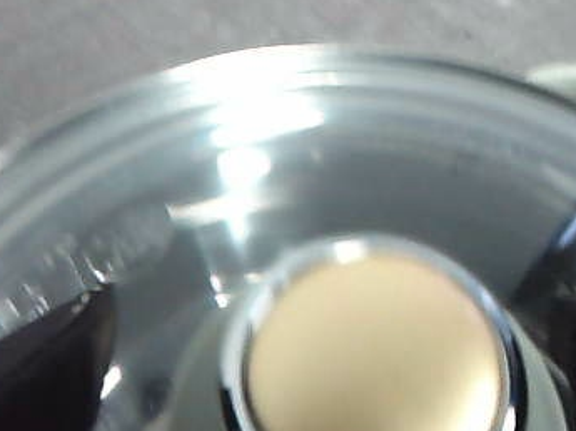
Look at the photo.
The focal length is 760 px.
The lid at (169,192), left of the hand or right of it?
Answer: left
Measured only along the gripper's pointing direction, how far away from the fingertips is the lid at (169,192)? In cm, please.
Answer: 9.1 cm
